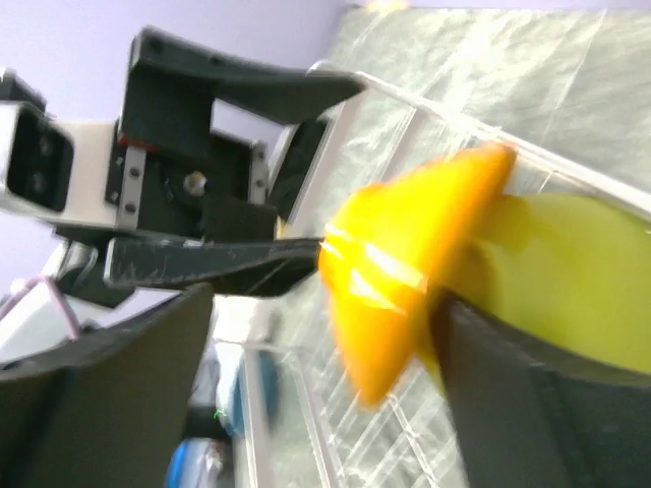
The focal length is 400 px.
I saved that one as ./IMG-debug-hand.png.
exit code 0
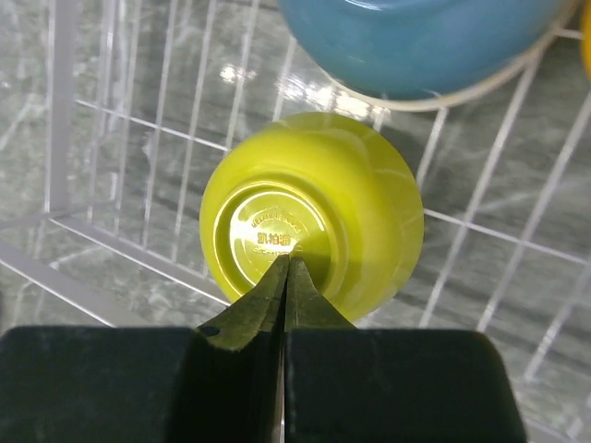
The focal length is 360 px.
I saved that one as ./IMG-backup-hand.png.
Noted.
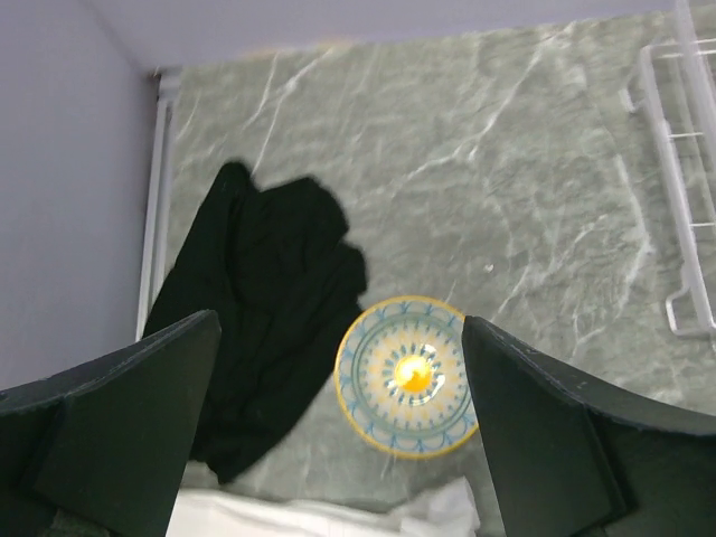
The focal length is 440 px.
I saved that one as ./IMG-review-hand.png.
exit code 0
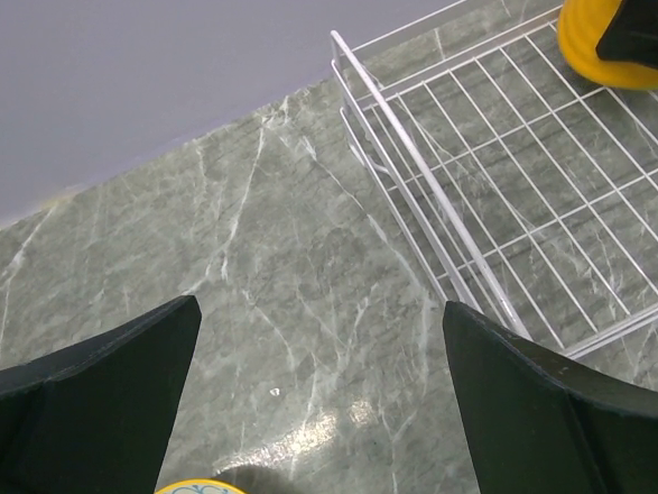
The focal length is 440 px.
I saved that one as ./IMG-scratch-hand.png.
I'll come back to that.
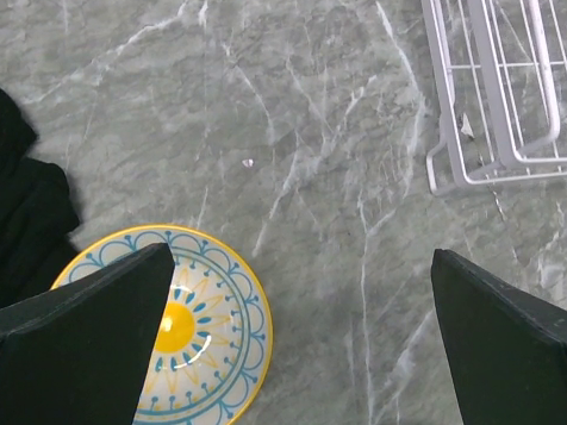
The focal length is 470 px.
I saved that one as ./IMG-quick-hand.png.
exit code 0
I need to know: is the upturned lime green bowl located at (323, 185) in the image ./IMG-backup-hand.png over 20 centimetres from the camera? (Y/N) N
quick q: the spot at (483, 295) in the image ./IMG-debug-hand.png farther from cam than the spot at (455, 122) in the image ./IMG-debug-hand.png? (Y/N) N
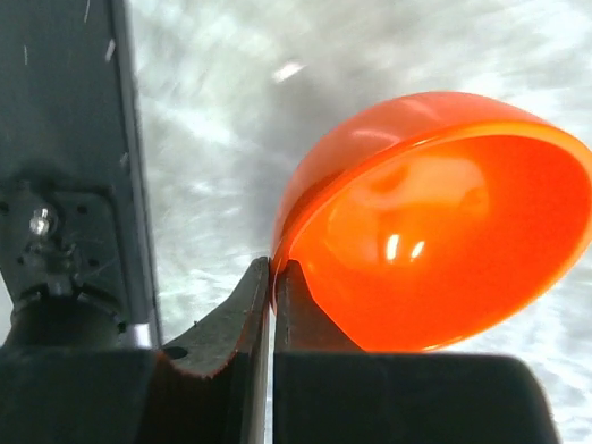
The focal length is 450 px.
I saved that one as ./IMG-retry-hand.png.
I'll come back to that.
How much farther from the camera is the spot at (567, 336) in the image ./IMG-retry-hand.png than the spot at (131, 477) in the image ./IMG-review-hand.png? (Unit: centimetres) 29.4 centimetres
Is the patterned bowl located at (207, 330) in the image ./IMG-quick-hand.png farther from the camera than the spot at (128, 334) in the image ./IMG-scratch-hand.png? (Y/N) Y
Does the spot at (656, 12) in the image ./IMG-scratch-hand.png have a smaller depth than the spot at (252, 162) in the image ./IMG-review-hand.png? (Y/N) Y
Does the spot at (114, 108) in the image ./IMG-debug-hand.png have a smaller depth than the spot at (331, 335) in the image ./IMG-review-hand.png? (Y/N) N
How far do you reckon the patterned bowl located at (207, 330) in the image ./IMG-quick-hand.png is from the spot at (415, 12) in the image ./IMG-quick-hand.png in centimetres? 29.7 centimetres
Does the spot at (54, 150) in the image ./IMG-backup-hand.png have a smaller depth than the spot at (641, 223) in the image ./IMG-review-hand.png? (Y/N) Y
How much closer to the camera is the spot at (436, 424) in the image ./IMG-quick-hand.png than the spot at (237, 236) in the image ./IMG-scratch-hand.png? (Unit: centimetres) 9.1 centimetres
